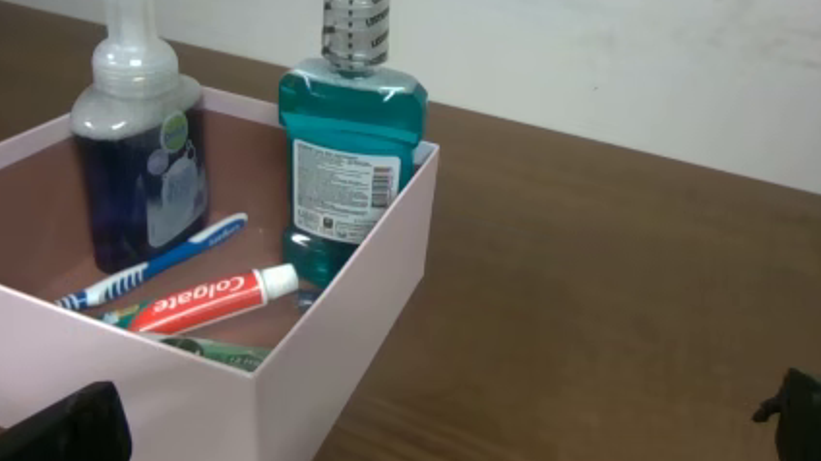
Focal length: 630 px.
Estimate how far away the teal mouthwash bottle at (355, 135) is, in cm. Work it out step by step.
True size: about 7.0 cm
Opposite edges: (289, 135), (421, 135)
Apparent size = 421 - 289 = 132 px
Distance = focal length * true size / apparent size = 630 * 7.0 / 132 = 33.4 cm
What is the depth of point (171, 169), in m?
0.362
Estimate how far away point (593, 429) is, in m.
0.308
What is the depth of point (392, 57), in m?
0.652
